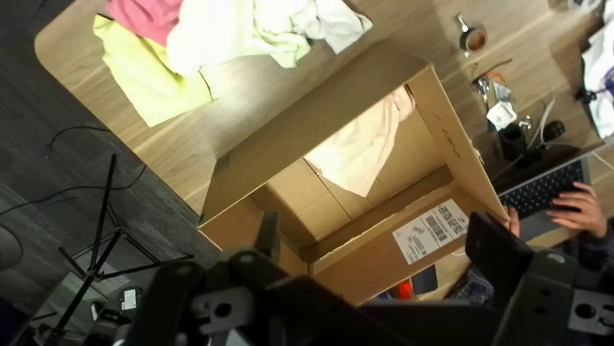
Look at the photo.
> Find the distance between pixel (412, 68) and pixel (110, 285).
Options: 2.10 meters | 4.40 meters
2.10 meters
> Which is nearest the camera out of pixel (24, 197) and pixel (171, 64)?
Options: pixel (24, 197) | pixel (171, 64)
pixel (171, 64)
> Check if pixel (62, 219) is closer to camera than pixel (412, 68).
Options: No | Yes
No
> For the log: distance between pixel (62, 219) and pixel (171, 64)?
Options: 1.51 meters | 0.74 meters
1.51 meters
> Hey, which is nearer the camera, pixel (110, 285) or pixel (102, 106)?
Options: pixel (110, 285) | pixel (102, 106)
pixel (102, 106)
> Estimate depth: pixel (195, 222).
Options: 0.95 meters | 1.83 meters | 3.55 meters
1.83 meters
> If you stretched a string from pixel (24, 197) straight to pixel (195, 222), how long would it be?
Options: 0.80 meters | 0.41 meters
0.80 meters
